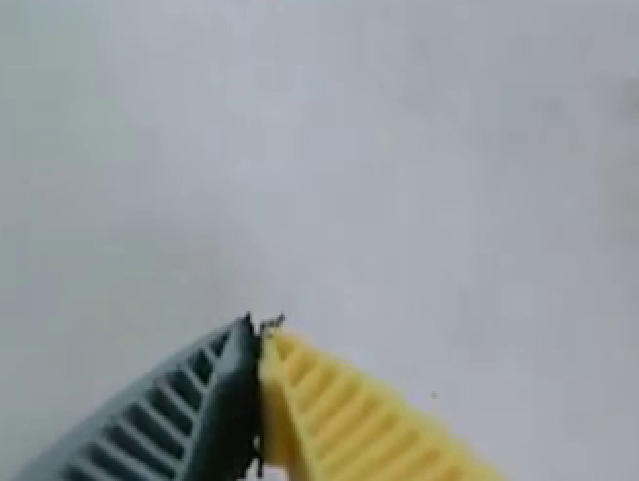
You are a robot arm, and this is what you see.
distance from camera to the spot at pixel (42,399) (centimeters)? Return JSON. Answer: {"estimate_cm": 18.0}
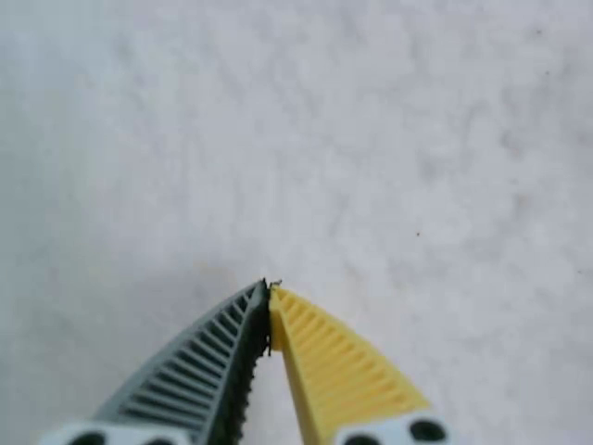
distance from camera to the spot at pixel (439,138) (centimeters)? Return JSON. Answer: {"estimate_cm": 15.1}
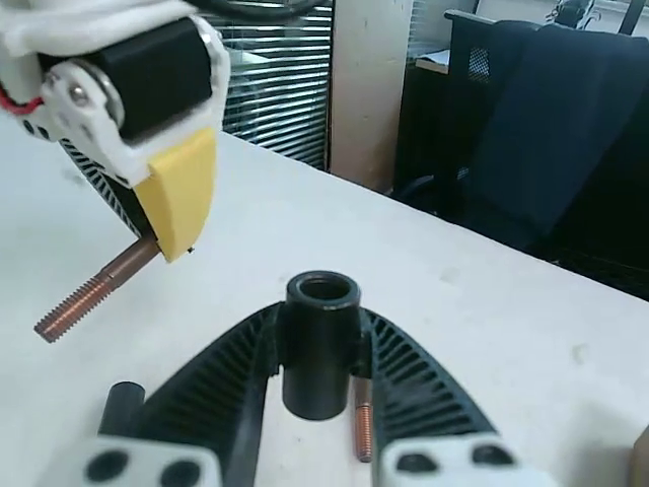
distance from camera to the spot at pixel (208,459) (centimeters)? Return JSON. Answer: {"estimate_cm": 7.3}
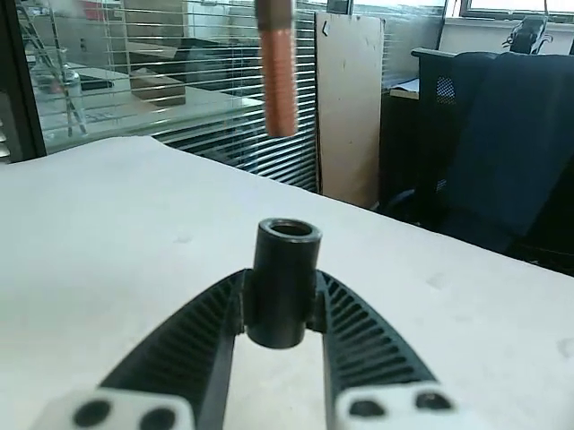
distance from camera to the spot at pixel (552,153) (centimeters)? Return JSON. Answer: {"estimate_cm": 44.5}
